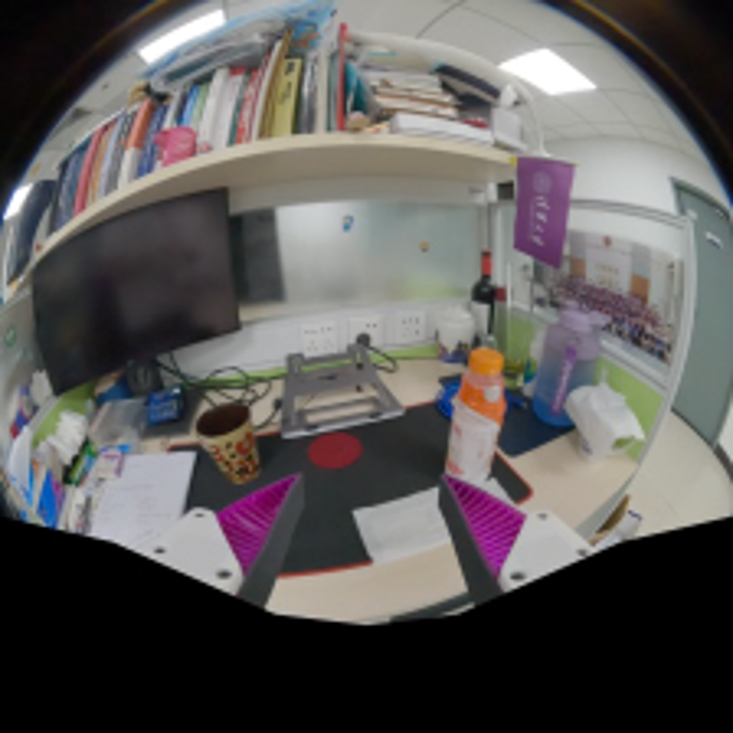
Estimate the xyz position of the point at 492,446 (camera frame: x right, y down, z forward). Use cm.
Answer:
(15.5, 10.2, 32.3)

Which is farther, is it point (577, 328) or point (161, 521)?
point (577, 328)

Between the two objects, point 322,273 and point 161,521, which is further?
point 322,273

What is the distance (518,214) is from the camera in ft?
1.404

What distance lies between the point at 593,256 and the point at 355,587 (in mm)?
617

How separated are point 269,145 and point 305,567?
55.8 centimetres

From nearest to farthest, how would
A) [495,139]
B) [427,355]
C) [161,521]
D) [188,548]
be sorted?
[188,548] < [161,521] < [495,139] < [427,355]

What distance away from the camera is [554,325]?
41.8 centimetres

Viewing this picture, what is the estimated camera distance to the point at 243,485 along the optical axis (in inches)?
14.95

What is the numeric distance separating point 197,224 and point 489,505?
0.618 meters

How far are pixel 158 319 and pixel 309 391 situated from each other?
36.0 cm

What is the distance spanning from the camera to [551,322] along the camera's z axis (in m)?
0.522

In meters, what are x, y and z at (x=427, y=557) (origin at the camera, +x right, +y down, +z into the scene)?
(0.069, 0.226, 0.273)

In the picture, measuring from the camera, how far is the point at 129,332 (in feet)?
1.415

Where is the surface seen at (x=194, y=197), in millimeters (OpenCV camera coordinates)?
(-345, -332, 413)

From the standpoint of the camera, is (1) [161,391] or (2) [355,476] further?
(1) [161,391]

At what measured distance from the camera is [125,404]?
0.468 metres

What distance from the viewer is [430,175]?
1.792 feet

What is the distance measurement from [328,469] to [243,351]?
38.6 centimetres

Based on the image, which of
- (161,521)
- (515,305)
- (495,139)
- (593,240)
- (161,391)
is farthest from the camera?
(515,305)

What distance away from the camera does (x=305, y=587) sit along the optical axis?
242 mm

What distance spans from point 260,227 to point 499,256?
23.42 inches

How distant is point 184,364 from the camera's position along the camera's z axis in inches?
24.28
